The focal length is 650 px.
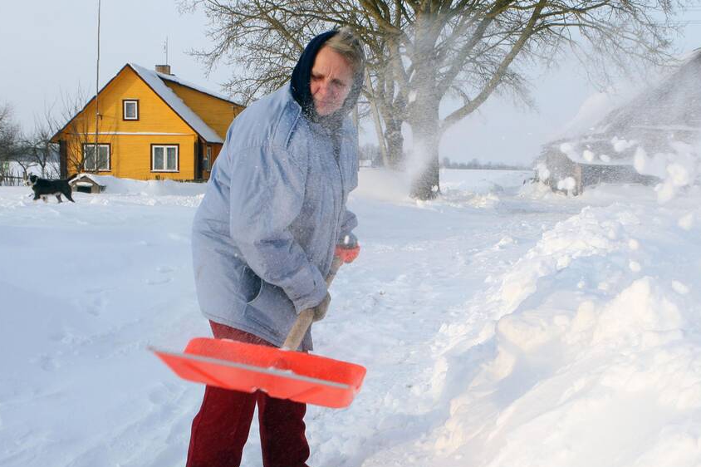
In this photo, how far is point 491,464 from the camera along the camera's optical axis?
1.97 m

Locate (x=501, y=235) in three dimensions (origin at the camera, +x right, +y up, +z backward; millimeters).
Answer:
(2363, -32, -10152)

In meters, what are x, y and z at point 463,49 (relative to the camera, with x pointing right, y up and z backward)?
(3.26, 5.29, -18.79)

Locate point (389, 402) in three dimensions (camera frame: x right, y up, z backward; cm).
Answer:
(20, -88, -338)

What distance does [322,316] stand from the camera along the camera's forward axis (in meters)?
2.39

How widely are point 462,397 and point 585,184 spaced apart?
84.0ft

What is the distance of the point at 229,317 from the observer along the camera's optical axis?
228 cm

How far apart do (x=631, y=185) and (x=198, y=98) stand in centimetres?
1970

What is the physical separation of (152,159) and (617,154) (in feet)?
63.8

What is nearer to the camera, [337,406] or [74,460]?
[337,406]

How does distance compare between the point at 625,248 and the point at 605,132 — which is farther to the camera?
the point at 605,132

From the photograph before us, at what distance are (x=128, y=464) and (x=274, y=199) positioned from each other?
1489mm

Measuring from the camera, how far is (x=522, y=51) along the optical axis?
61.4 feet

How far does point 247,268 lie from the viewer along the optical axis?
2311mm

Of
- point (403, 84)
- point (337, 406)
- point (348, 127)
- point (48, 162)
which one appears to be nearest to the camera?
point (337, 406)

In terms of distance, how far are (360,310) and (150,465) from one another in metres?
2.73

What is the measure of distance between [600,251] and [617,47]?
1480cm

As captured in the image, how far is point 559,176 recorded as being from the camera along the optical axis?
94.4 ft

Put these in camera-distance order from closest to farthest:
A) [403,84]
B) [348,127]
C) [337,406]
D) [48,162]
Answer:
[337,406] → [348,127] → [403,84] → [48,162]

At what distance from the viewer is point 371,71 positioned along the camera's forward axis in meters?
17.8

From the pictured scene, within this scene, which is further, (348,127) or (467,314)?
(467,314)

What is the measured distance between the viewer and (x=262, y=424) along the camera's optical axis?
255 centimetres

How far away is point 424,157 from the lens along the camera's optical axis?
62.6 ft
